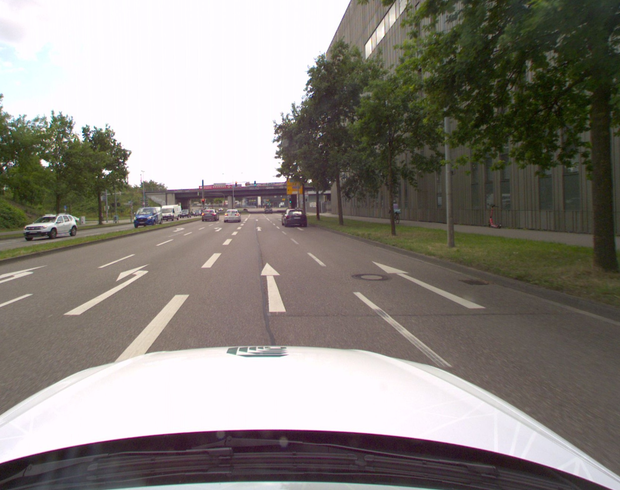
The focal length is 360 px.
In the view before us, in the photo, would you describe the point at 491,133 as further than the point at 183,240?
No

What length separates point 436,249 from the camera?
38.4 feet

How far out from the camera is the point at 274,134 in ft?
89.0

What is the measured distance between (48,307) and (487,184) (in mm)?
22173

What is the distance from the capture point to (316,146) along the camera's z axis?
78.8 feet

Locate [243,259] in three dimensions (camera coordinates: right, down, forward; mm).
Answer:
(-2066, 432, 10898)

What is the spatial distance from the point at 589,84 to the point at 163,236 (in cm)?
1857

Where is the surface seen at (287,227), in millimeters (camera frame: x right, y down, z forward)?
(-1952, -1328, 28323)

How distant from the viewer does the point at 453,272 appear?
29.6 feet

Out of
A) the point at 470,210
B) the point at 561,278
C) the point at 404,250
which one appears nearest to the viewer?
the point at 561,278

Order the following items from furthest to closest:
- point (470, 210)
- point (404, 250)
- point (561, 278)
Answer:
point (470, 210), point (404, 250), point (561, 278)

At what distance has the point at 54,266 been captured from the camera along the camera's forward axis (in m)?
9.09

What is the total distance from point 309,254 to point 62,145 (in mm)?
30945

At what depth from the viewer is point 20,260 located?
996 centimetres

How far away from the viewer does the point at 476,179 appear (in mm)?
23305

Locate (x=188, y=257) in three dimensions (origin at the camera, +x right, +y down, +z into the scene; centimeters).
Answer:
(-390, 40, 1122)

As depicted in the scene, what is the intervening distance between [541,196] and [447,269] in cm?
1168

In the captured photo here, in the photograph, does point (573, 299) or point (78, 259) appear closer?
point (573, 299)

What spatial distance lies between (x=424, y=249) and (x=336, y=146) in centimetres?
1942

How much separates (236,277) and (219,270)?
0.98m

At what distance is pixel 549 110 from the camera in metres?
10.1

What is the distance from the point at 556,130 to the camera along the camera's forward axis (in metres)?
11.1

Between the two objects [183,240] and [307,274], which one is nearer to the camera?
[307,274]
